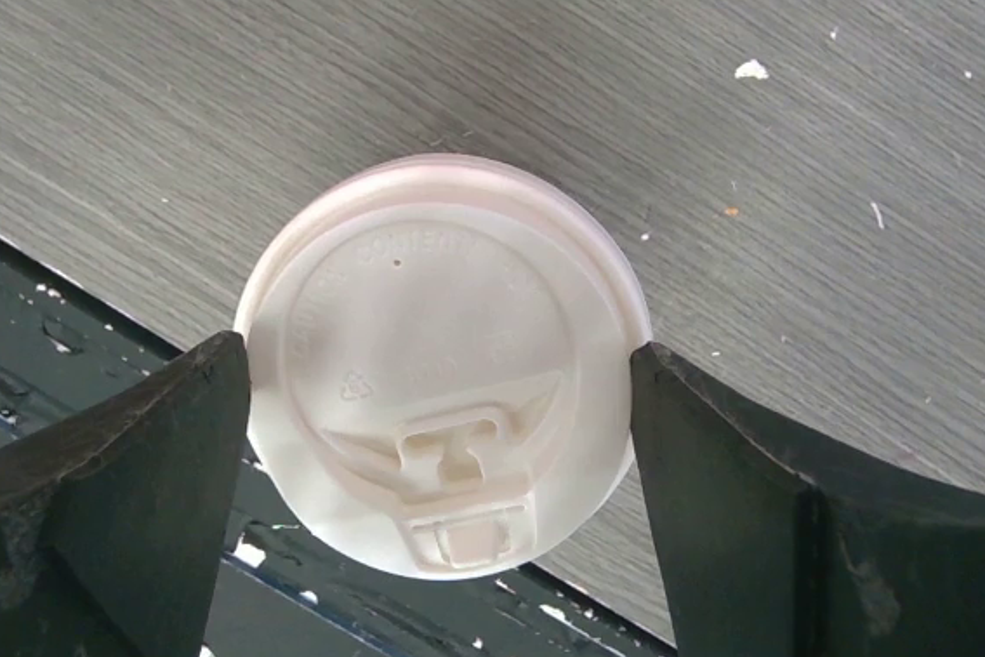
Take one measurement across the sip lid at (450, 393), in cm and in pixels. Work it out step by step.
Actual span ≈ 8.5 cm
Edges: (423, 157), (471, 575)
Span in pixels = √((471 - 423)² + (575 - 157)²) = 421 px
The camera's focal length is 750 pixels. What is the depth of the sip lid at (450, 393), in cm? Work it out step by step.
Distance from the camera = focal length × actual span / span in pixels = 750 × 8.5 / 421 = 15.1 cm
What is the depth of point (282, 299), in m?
0.147
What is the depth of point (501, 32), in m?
0.245
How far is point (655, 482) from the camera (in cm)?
12.9
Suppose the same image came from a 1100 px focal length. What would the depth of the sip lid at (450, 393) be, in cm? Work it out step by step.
Distance from the camera = focal length × actual span / span in pixels = 1100 × 8.5 / 421 = 22.2 cm
